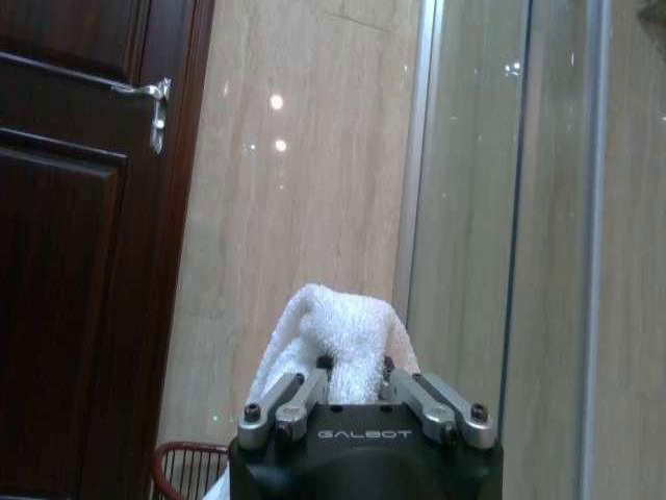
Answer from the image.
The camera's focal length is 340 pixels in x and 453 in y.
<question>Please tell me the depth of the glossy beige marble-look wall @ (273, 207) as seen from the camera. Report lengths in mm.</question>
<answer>796</answer>
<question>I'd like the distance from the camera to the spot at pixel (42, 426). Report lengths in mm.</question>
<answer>786</answer>
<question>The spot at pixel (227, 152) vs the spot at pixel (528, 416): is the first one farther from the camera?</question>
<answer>Yep</answer>
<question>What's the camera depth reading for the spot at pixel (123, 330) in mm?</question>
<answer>821</answer>
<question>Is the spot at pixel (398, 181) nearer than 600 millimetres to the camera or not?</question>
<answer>Nope</answer>
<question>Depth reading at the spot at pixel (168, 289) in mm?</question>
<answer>728</answer>
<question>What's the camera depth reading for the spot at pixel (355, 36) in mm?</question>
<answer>855</answer>
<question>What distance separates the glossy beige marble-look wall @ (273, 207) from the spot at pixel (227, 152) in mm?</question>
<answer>142</answer>
